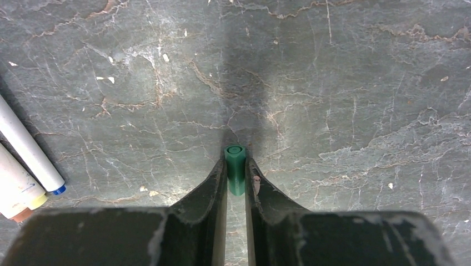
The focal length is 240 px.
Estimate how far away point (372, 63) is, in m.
0.123
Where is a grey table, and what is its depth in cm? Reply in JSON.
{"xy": [344, 100], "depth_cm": 13.2}
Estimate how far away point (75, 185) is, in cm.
15.7
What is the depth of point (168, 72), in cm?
12.2
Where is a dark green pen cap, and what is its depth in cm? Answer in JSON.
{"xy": [235, 154], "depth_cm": 13.8}
